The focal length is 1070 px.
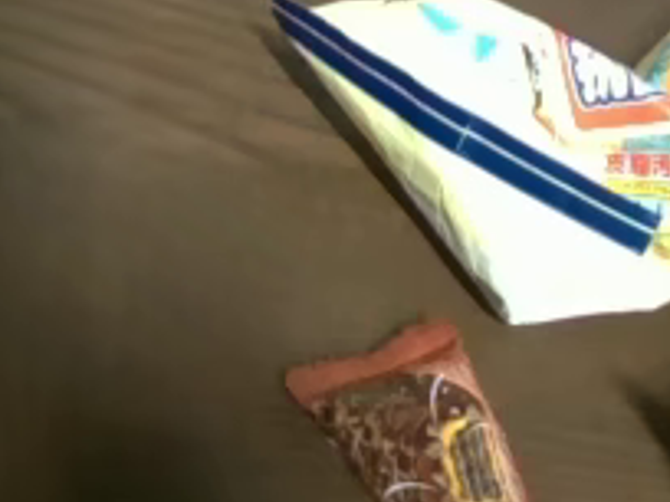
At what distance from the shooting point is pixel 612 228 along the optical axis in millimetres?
305

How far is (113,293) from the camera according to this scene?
0.295 metres

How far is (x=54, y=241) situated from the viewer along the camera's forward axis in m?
0.298

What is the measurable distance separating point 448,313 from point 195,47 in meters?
0.122

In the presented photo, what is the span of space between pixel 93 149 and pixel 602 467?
174 millimetres

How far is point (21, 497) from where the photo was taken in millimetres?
259

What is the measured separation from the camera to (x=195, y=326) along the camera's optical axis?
0.296 meters

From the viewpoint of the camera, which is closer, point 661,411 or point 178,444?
point 178,444

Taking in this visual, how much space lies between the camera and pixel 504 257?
12.14 inches

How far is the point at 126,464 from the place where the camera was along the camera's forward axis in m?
0.270

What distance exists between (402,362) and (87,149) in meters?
0.113

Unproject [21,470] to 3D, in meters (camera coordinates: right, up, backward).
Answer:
(-0.073, -0.051, -0.263)

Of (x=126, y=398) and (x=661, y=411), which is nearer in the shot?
(x=126, y=398)

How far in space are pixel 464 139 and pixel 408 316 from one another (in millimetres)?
55

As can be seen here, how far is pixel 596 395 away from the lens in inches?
12.55

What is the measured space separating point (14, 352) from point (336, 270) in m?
0.093

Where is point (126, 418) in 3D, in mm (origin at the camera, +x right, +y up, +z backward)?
(-51, -41, -276)

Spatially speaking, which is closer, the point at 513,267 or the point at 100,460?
the point at 100,460

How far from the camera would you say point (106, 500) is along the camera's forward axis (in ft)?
0.866

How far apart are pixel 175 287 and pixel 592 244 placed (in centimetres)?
12.0

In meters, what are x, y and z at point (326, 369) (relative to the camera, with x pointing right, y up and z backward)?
(-0.002, -0.031, -0.294)
